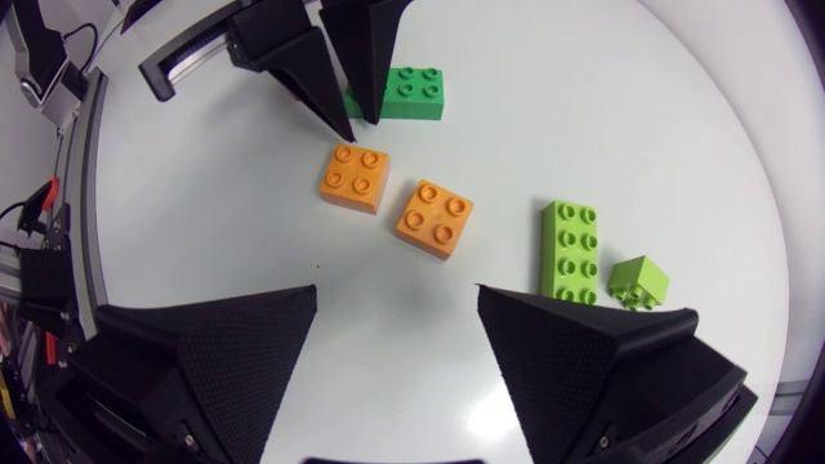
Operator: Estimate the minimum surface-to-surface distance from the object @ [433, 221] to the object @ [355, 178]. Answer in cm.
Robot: 1.4
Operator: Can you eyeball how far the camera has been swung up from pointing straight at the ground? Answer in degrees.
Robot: 14
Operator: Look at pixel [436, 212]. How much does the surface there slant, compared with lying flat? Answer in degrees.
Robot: 3
